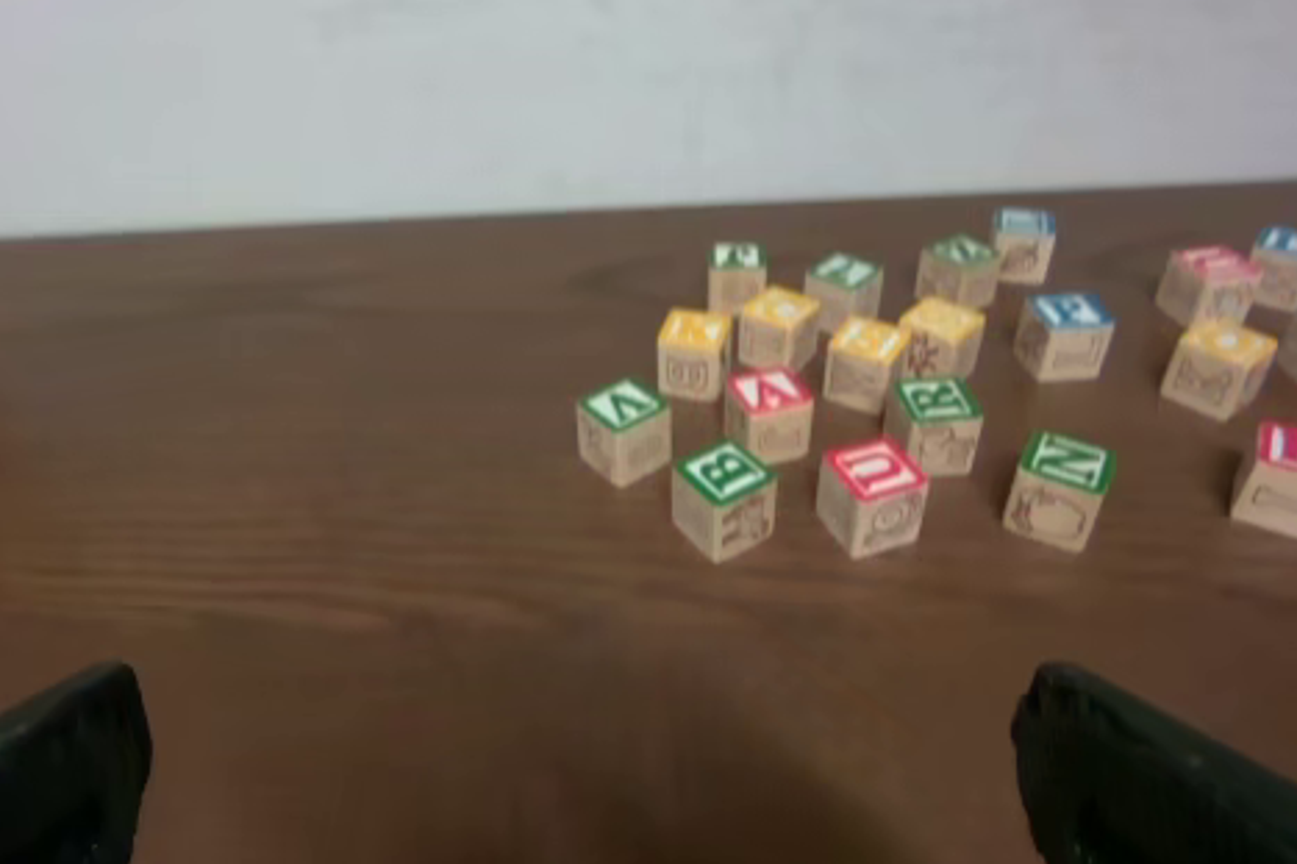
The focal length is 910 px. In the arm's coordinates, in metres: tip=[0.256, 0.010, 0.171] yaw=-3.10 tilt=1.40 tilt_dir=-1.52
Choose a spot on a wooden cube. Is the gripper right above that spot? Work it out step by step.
Wooden cube: pixel (873, 479)
Where the gripper would land: below the picture
Offset right in the picture ~ 0.104 m
Offset up in the picture ~ 0.198 m
Picture right, in the arm's axes = (cos(yaw), sin(yaw)) = (cos(-3.10), sin(-3.10)) = (-0.999, -0.042)
Picture up, in the arm's axes = (-sin(yaw), cos(yaw)) = (0.042, -0.999)
Move = offset right * picture right + offset up * picture up = 0.104 * (-0.999, -0.042) + 0.198 * (0.042, -0.999) = (-0.096, -0.202) m
Target = tip + move = (0.256, 0.010) + (-0.096, -0.202) = (0.160, -0.192) m
Distance to move = sqrt((-0.096)**2 + (-0.202)**2) = 0.224 m
Lined up (within 0.02 m)? 0.224 >= 0.02, so no
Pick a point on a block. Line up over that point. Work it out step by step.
Block: pixel (723, 482)
Where the gripper would land: below the picture
Offset right in the picture ~ 0.048 m
Offset up in the picture ~ 0.200 m
Picture right, in the arm's axes = (cos(yaw), sin(yaw)) = (cos(-3.10), sin(-3.10)) = (-0.999, -0.042)
Picture up, in the arm's axes = (-sin(yaw), cos(yaw)) = (0.042, -0.999)
Move = offset right * picture right + offset up * picture up = 0.048 * (-0.999, -0.042) + 0.200 * (0.042, -0.999) = (-0.040, -0.202) m
Target = tip + move = (0.256, 0.010) + (-0.040, -0.202) = (0.216, -0.192) m
Distance to move = sqrt((-0.040)**2 + (-0.202)**2) = 0.206 m
Lined up to begin with (within 0.02 m)? 0.206 >= 0.02, so no
